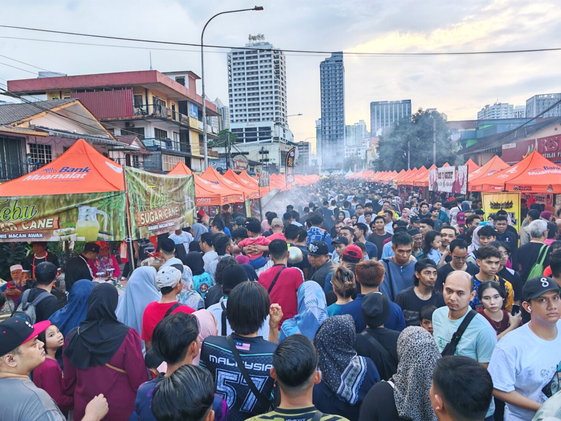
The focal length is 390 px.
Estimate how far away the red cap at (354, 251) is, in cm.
342.0
